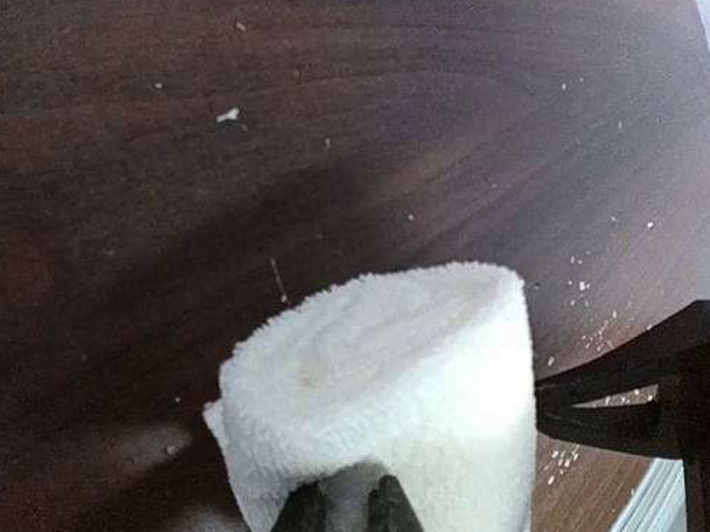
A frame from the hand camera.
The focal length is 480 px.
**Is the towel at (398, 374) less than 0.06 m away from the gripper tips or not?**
yes

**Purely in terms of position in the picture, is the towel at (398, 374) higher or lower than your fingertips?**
higher

